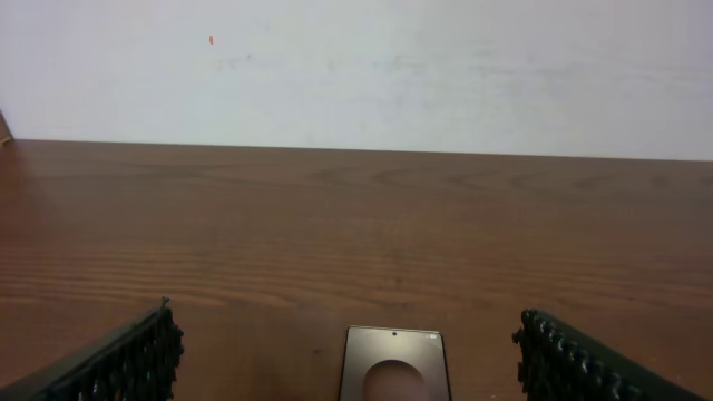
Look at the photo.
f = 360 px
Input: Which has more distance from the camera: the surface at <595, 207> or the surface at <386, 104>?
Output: The surface at <386, 104>.
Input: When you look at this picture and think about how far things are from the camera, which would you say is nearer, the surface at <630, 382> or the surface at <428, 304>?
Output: The surface at <630, 382>.
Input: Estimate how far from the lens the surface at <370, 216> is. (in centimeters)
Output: Approx. 44.3 cm.
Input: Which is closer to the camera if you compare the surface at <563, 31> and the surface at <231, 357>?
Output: The surface at <231, 357>.
